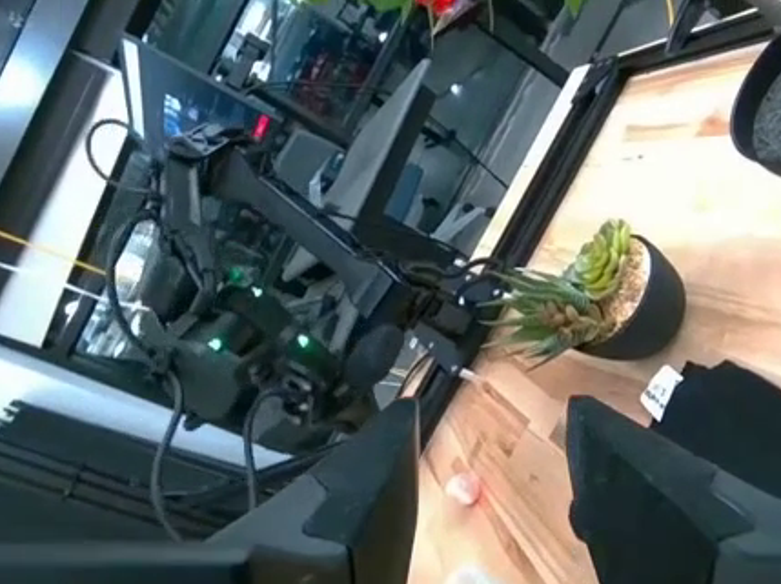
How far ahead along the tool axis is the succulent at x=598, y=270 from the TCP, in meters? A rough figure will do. 0.35 meters
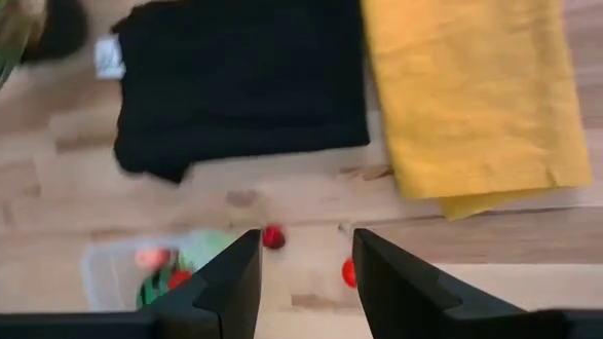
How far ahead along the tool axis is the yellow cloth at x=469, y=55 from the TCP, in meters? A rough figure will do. 0.16 meters
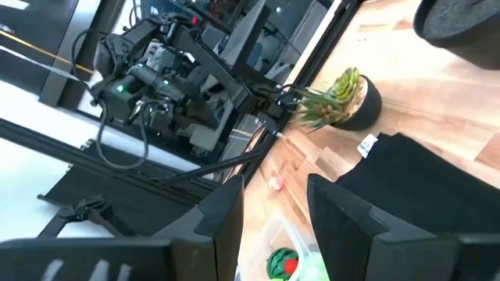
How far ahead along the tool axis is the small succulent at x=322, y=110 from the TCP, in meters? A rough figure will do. 0.32 meters
